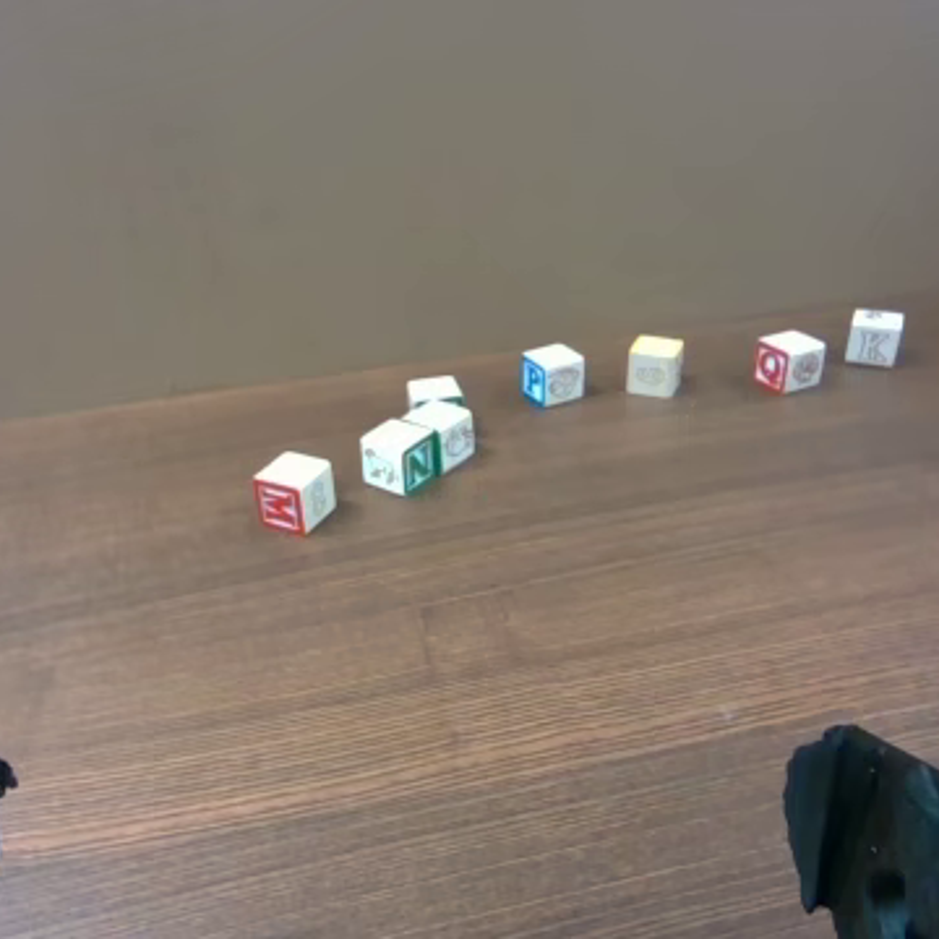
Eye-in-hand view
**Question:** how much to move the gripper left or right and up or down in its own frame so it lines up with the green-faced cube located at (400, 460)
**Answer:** To center the green-faced cube located at (400, 460) on the tool axis, the gripper moves 0.3 centimeters left and 12.4 centimeters down.

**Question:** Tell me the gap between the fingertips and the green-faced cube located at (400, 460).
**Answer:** The distance separating the green-faced cube located at (400, 460) from the fingertips is 36.6 centimeters.

